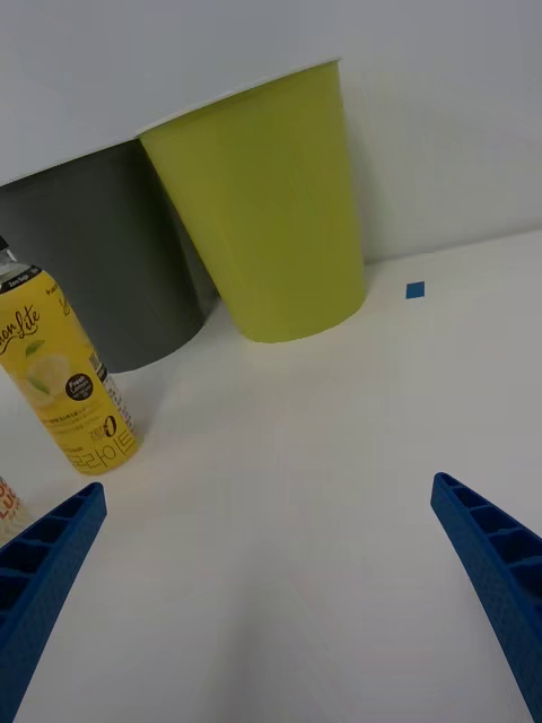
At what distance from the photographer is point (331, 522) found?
0.858 feet

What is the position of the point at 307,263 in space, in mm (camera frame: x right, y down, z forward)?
(36, -94, 423)

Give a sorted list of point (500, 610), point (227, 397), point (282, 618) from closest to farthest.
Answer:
point (500, 610) < point (282, 618) < point (227, 397)

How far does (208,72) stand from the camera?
0.486 m

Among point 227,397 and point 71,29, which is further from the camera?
point 71,29

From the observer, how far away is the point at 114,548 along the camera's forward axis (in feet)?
0.971

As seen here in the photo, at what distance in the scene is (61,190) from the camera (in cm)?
41.3

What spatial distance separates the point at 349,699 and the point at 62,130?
645mm

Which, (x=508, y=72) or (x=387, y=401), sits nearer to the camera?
(x=387, y=401)

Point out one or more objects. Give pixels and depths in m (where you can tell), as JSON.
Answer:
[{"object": "can", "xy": [8, 497]}, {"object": "gray bin", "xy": [108, 266], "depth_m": 0.462}, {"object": "yellow bottle", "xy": [71, 377], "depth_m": 0.332}, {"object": "green bin", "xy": [264, 198], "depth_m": 0.384}]

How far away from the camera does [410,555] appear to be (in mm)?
229

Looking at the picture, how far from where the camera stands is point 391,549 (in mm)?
235

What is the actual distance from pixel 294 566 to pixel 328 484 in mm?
60

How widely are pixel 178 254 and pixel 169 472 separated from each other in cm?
28.6

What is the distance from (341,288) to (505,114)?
25.1cm

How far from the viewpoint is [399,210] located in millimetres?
534

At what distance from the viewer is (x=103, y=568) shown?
284 millimetres

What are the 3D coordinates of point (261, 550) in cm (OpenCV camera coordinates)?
(-0.5, 11.1, 26.0)
